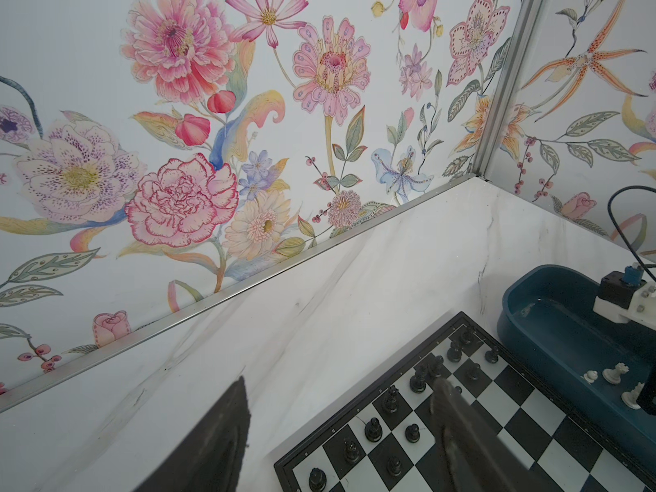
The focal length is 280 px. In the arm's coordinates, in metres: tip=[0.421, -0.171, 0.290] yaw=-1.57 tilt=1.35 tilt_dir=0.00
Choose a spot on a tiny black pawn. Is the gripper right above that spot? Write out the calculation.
Tiny black pawn: pixel (411, 433)
Spot straight below the gripper: below the image
Gap right in the image ≈ 0.077 m
Gap up in the image ≈ 0.069 m
Image right, in the arm's axes = (cos(yaw), sin(yaw)) = (cos(-1.57), sin(-1.57)) = (0.001, -1.000)
Image up, in the arm's axes = (-sin(yaw), cos(yaw)) = (1.000, 0.001)
Move = gap right · image right + gap up · image up = 0.077 · (0.001, -1.000) + 0.069 · (1.000, 0.001) = (0.069, -0.077) m
Goal = tip + move = (0.421, -0.171) + (0.069, -0.077) = (0.490, -0.248) m
Length of the move = √(0.069² + (-0.077)²) = 0.103 m
Lined up (within 0.02 m)? 0.103 ≥ 0.02, so no
